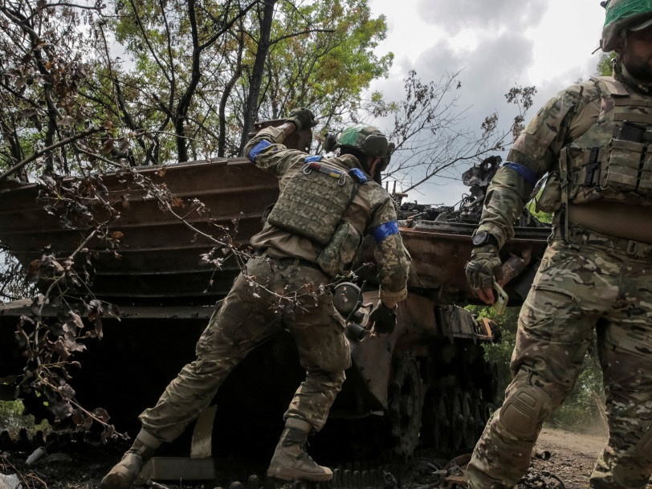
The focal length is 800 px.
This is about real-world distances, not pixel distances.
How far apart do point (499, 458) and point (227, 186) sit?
2729mm

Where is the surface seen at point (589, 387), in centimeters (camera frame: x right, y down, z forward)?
(562, 305, 1719)

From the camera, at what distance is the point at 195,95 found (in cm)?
1236

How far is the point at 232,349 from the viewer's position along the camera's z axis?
420 cm

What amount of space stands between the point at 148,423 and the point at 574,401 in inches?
603

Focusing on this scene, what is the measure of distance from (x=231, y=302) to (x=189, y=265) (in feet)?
4.80

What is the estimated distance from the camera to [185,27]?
37.2 ft

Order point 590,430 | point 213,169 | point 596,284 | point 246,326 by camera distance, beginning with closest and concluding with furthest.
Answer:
point 596,284, point 246,326, point 213,169, point 590,430

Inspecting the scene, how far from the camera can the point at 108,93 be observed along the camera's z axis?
33.4 feet

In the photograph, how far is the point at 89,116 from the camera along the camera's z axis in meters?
4.04

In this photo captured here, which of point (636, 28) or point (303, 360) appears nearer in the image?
point (636, 28)

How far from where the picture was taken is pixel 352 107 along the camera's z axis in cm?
1503

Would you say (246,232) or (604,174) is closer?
(604,174)

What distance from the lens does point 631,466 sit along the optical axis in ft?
10.0

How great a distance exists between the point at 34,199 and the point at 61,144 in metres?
2.14

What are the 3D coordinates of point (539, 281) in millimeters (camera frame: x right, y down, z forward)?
(882, 153, 3322)

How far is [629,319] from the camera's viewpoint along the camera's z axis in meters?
3.16

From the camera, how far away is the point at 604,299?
3163 millimetres

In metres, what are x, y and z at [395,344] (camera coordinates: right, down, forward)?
(0.51, 0.73, 5.85)

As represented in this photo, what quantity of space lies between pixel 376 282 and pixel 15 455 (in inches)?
118

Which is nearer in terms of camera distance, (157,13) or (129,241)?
(129,241)

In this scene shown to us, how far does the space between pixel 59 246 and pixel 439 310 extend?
3.22m

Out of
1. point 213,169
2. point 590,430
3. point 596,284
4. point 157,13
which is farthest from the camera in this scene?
point 590,430
